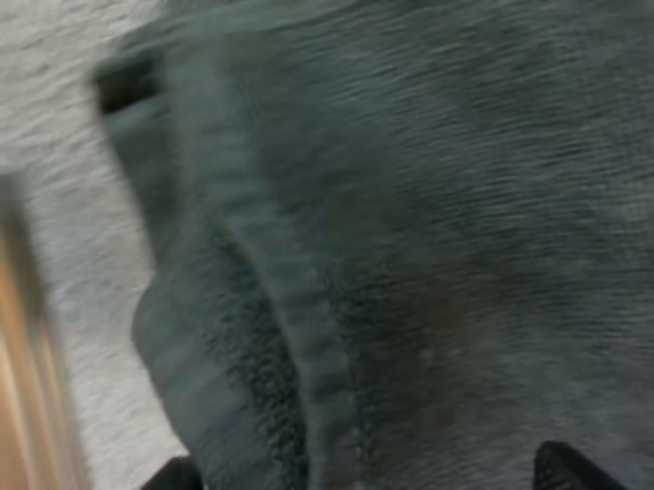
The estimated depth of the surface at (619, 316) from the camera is 13.7 centimetres.
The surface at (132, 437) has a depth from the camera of 21.3 centimetres.
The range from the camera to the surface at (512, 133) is 12.9 centimetres.
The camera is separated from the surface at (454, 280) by 13.2 centimetres.
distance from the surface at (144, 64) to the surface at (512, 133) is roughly 7.6 centimetres
